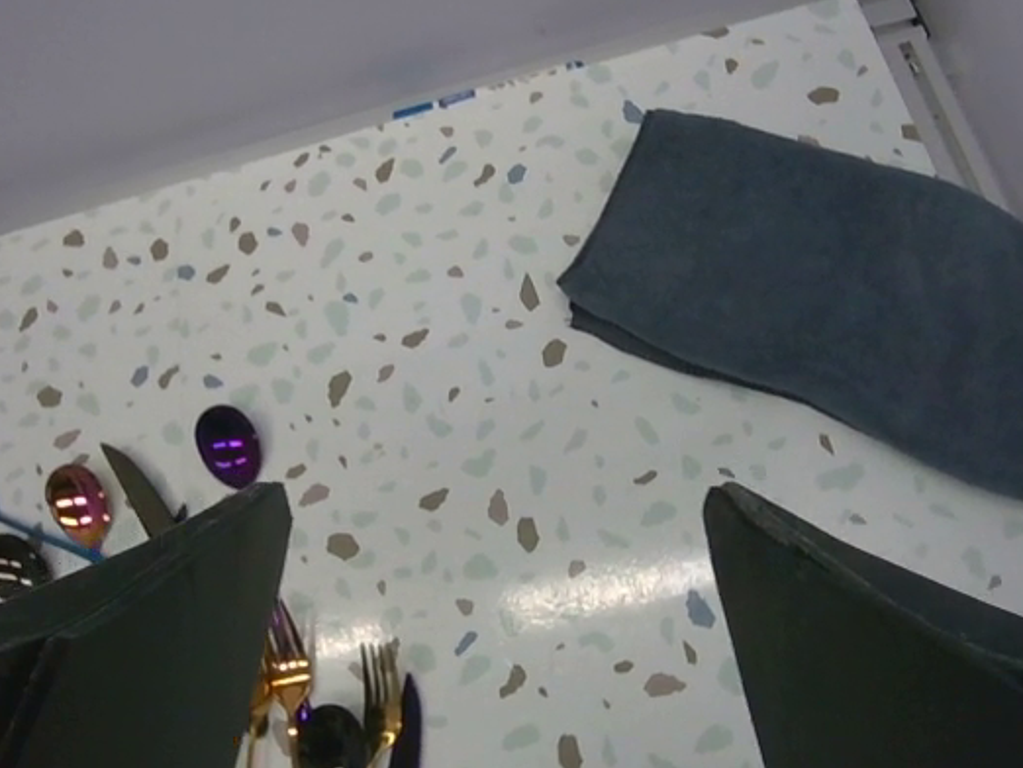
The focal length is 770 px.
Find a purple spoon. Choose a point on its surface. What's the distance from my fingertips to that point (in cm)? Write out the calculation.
Where the fingertips would meet: at (492, 497), depth ≈ 14.9 cm
Purple spoon: at (230, 443), depth ≈ 47.8 cm
Ahead = object depth - fingertip depth = 47.8 - 14.9 = 32.9 cm
Right of the fingertips ≈ -16.6 cm
Down from the fingertips ≈ 0.7 cm
Total distance = √(ahead² + right² + down²) = √(32.9² + (-16.6)² + 0.7²) = 36.9 cm
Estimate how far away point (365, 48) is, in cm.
53.0
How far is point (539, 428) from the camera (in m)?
0.462
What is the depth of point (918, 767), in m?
0.073
